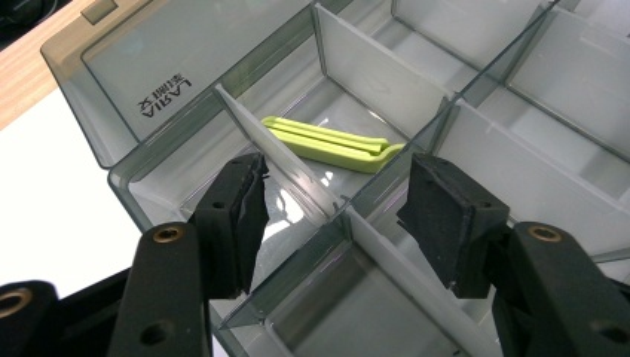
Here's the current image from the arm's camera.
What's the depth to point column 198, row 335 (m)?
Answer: 0.044
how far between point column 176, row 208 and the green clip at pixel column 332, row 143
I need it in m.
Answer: 0.075
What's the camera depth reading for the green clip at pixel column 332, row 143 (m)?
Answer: 0.131
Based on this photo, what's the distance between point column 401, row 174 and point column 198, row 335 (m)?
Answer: 0.099
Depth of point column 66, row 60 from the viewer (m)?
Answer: 0.187
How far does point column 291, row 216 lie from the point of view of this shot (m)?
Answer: 0.137
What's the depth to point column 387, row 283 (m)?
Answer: 0.122
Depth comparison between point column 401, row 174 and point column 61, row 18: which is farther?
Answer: point column 61, row 18
